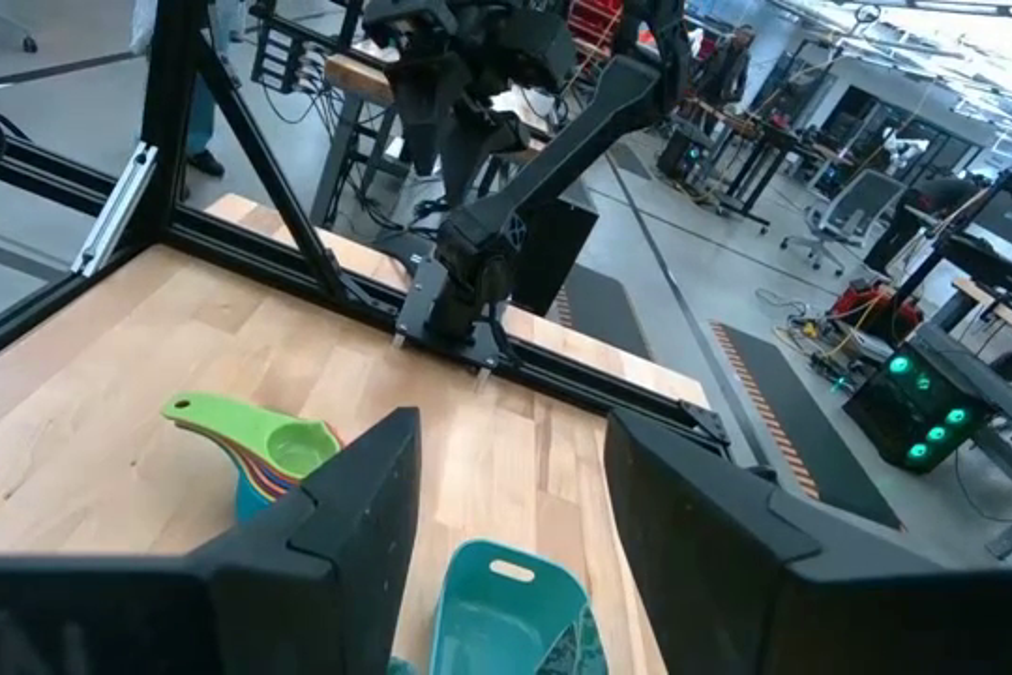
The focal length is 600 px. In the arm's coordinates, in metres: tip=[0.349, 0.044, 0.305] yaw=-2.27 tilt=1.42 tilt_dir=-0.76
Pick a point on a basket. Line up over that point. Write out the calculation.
Basket: pixel (505, 610)
Going straight down, the gripper lands: below the image
Offset right in the image ≈ 0.136 m
Offset up in the image ≈ 0.197 m
Image right, in the arm's axes = (cos(yaw), sin(yaw)) = (cos(-2.27), sin(-2.27)) = (-0.644, -0.765)
Image up, in the arm's axes = (-sin(yaw), cos(yaw)) = (0.765, -0.644)
Move = offset right * image right + offset up * image up = 0.136 * (-0.644, -0.765) + 0.197 * (0.765, -0.644) = (0.063, -0.231) m
New position = tip + move = (0.349, 0.044) + (0.063, -0.231) = (0.412, -0.187) m
Distance to move = sqrt(0.063^2 + (-0.231)^2) = 0.239 m
Lined up to begin with (within 0.02 m)? 0.239 >= 0.02, so no
